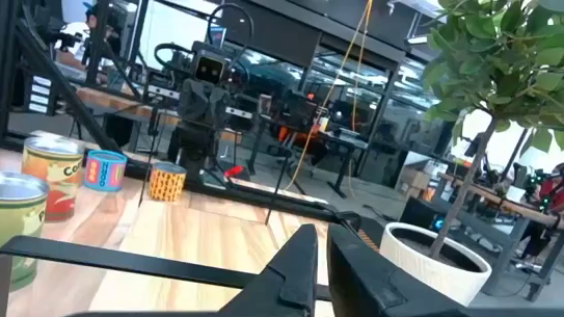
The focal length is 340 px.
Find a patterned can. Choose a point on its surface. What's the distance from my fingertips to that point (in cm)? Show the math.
Where the fingertips would meet: at (329, 242), depth ~ 10.9 cm
Patterned can: at (167, 176), depth ~ 60.9 cm
Forward = object depth - fingertip depth = 60.9 - 10.9 = 50.0 cm
Right of the fingertips ~ -24.2 cm
Down from the fingertips ~ -3.5 cm
Straight-line distance = sqrt(forward**2 + right**2 + down**2) = sqrt(50.0**2 + (-24.2)**2 + (-3.5)**2) = 55.7 cm
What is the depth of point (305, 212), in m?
0.75
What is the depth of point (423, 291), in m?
0.06
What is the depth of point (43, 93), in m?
0.76
